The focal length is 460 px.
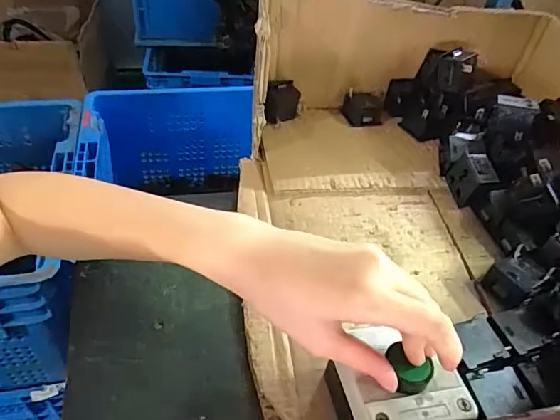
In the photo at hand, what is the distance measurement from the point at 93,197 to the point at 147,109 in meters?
0.572

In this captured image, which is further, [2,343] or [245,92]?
[245,92]

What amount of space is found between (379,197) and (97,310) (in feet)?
0.917

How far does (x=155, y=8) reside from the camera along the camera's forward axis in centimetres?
143.5

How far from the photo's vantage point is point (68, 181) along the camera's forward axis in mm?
329

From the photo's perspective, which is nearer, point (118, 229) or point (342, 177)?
point (118, 229)

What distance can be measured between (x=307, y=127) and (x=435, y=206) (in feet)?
0.579

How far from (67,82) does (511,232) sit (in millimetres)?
1395

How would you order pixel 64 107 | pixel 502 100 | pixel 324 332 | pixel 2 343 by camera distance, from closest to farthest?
pixel 324 332, pixel 502 100, pixel 2 343, pixel 64 107

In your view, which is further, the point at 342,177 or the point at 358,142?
the point at 358,142

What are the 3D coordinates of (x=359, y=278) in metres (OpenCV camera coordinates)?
(0.039, 0.034, 0.226)

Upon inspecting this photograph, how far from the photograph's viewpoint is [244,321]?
353 millimetres

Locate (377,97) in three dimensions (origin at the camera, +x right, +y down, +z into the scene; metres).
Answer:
(0.121, -0.140, 0.579)

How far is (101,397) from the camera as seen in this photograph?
11.94 inches

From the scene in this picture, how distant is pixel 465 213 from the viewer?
0.462 meters

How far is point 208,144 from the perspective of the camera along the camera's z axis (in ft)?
2.925

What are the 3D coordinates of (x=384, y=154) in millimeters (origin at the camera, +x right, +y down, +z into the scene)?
(113, -60, 505)

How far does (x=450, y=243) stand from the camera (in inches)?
17.07

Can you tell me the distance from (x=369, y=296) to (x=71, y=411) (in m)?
0.214

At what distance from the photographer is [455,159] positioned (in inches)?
18.62

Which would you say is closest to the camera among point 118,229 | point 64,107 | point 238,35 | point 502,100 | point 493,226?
point 118,229

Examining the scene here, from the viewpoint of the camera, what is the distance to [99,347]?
1.074ft

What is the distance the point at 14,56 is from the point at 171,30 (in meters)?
0.482
